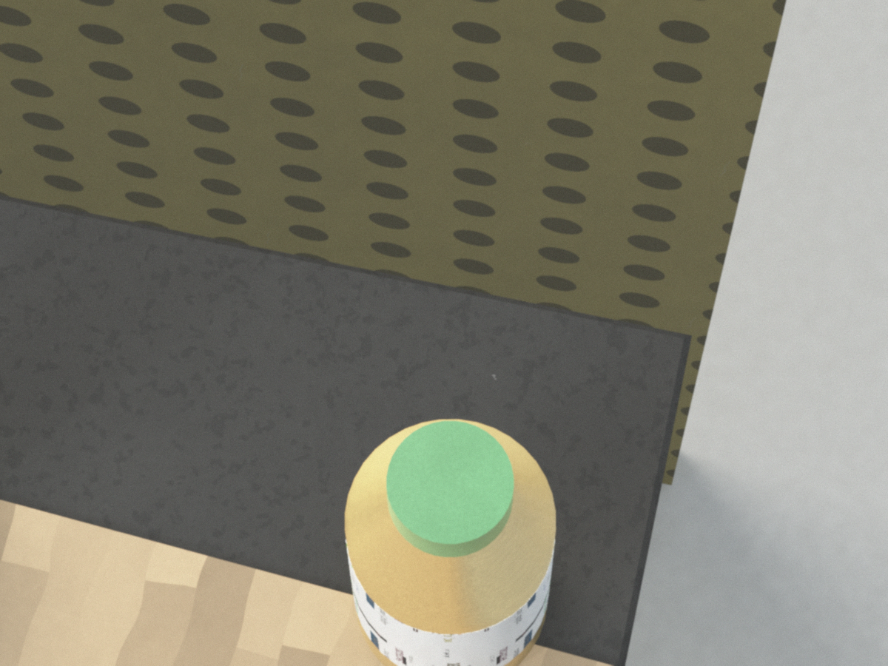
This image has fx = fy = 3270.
The camera's distance to the bottle seen at (x=450, y=547) comes out to 76 cm.
Of point (x=448, y=159) and point (x=482, y=508), the one in front from the camera's view is point (x=482, y=508).
Point (x=451, y=558) sits 78 cm from the camera.
Looking at point (x=420, y=482) and point (x=559, y=513), the camera sits closer to point (x=420, y=482).
